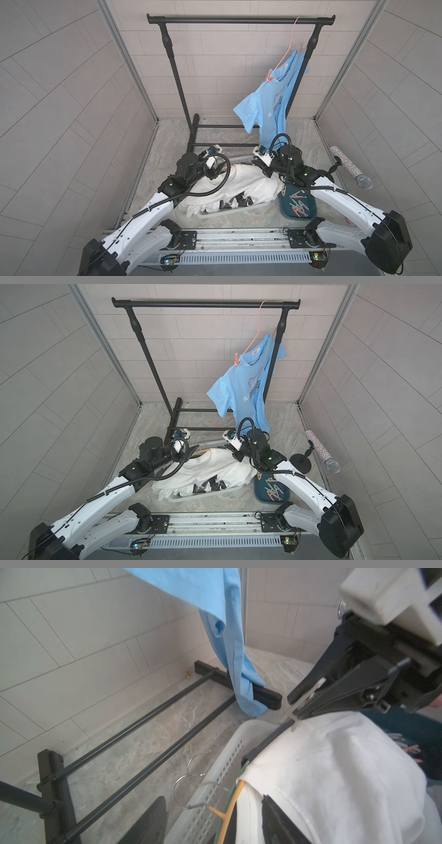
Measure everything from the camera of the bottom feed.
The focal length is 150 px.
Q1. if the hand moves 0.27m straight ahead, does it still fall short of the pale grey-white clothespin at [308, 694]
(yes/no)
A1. No.

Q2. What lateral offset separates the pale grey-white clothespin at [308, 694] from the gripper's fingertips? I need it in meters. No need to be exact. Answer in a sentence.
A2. Taken left-right from the claw, the pale grey-white clothespin at [308, 694] is located 0.11m to the right.

